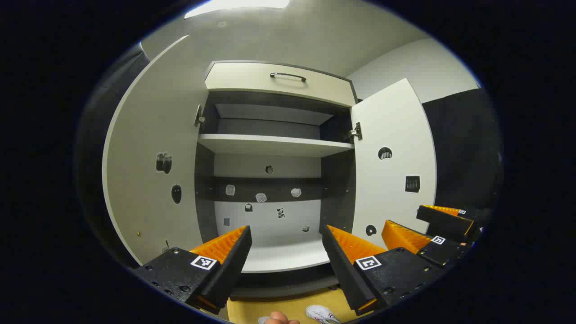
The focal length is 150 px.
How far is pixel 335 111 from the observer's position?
0.458m

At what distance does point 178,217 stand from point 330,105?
20.73 inches

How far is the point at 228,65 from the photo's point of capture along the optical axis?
0.330m

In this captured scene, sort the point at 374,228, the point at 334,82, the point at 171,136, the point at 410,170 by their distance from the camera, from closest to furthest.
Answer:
1. the point at 171,136
2. the point at 410,170
3. the point at 374,228
4. the point at 334,82

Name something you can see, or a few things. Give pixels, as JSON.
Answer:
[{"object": "floor", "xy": [288, 308]}, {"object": "cabinet", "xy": [274, 148]}]

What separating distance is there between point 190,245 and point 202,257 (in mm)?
255

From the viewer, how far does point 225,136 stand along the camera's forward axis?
13.57 inches

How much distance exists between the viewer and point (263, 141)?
0.370 m

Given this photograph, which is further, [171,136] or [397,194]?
[397,194]

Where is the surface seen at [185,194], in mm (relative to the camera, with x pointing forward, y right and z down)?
(246, -220, 76)

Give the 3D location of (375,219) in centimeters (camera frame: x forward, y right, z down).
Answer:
(30.6, 23.3, 16.9)

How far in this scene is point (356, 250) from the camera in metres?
0.082

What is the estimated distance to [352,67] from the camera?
1.437 meters

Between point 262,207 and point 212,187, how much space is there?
0.847ft

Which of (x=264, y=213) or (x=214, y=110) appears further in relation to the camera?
(x=264, y=213)

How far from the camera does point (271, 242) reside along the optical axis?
601mm

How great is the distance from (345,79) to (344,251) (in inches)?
22.80

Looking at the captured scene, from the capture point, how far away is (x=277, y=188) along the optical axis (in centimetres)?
67.7
